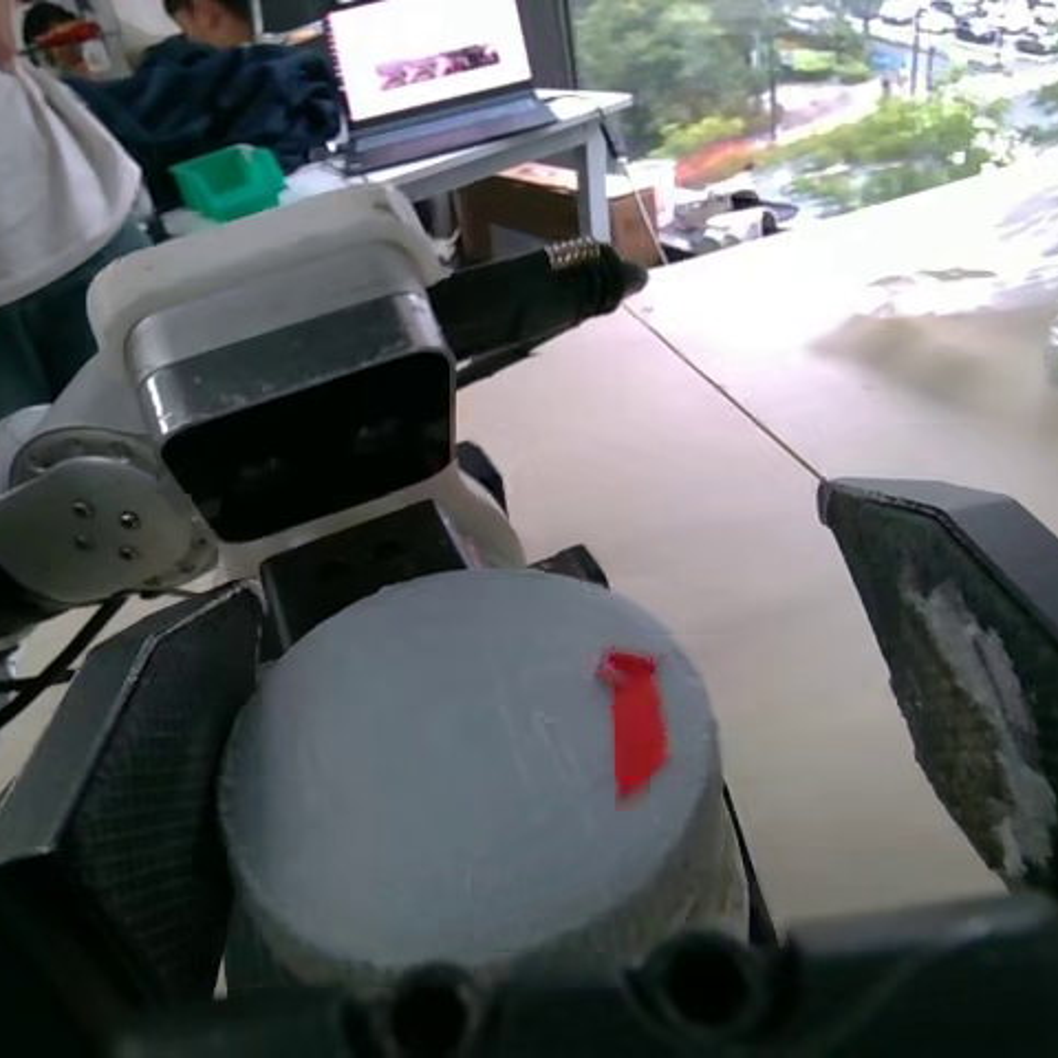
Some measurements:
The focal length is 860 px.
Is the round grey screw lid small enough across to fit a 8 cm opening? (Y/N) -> Y
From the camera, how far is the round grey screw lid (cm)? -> approximately 8.3 cm
